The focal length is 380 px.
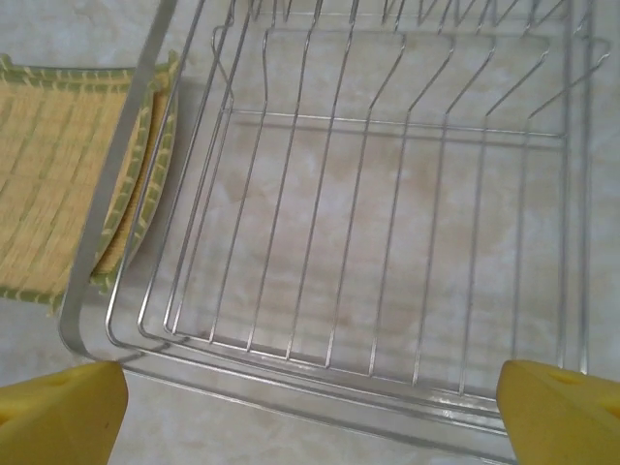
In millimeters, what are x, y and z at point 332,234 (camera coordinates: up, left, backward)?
(1, -19, -318)

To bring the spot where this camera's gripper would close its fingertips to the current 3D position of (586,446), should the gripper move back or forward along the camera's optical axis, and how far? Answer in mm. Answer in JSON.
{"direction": "back", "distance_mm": 27}

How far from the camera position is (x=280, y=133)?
0.352m

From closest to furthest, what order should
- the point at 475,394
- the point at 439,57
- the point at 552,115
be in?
the point at 475,394
the point at 552,115
the point at 439,57

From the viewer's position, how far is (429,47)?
0.349 metres

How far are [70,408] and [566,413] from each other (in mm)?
95

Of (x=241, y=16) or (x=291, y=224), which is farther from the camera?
(x=241, y=16)

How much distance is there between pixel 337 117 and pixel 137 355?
266mm

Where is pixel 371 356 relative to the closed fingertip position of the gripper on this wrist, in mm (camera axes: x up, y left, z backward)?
(-55, -45, -192)

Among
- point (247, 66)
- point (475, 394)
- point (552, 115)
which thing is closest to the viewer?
point (475, 394)

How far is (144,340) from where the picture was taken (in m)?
0.320

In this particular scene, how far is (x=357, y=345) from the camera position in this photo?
0.291 m

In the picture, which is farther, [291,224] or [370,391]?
[291,224]

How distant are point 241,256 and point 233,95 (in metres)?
0.162

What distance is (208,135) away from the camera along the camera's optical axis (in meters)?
0.365

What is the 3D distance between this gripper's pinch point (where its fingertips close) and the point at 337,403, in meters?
0.208

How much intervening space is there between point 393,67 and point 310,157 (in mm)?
115

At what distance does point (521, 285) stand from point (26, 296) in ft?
1.264

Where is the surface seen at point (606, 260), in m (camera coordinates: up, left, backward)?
(-0.017, -0.218, -0.277)

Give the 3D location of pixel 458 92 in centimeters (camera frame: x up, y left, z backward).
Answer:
(12.7, -13.0, -33.3)

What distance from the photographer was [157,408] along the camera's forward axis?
303mm

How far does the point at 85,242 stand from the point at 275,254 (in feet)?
0.467

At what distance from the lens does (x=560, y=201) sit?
0.294 metres

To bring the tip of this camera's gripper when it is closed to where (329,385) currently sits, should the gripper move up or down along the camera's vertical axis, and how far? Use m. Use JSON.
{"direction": "down", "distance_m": 0.076}

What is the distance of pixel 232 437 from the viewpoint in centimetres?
28.8

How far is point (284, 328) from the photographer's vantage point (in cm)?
30.4

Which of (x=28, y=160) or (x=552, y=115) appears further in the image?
(x=28, y=160)
